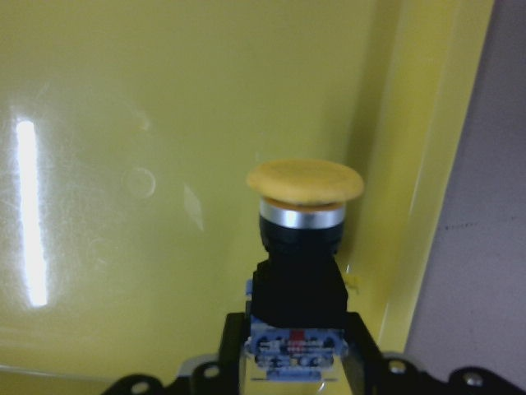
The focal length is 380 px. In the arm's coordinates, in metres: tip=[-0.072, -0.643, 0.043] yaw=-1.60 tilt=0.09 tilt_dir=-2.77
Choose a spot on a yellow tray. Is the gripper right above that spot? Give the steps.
Yellow tray: pixel (154, 100)
Spot straight below the gripper: (292, 335)
Gap right in the image ≈ -0.059 m
Gap up in the image ≈ 0.098 m
Image right, in the arm's axes = (cos(yaw), sin(yaw)) = (cos(-1.60), sin(-1.60)) = (-0.029, -1.000)
Image up, in the arm's axes = (-sin(yaw), cos(yaw)) = (1.000, -0.029)
Move = gap right × image right + gap up × image up = -0.059 × (-0.029, -1.000) + 0.098 × (1.000, -0.029) = (0.100, 0.056) m
New position = tip + move = (-0.072, -0.643) + (0.100, 0.056) = (0.028, -0.587) m
Distance to move = √(0.100² + 0.056²) = 0.115 m
Lined up (within 0.02 m)? 0.115 ≥ 0.02, so no
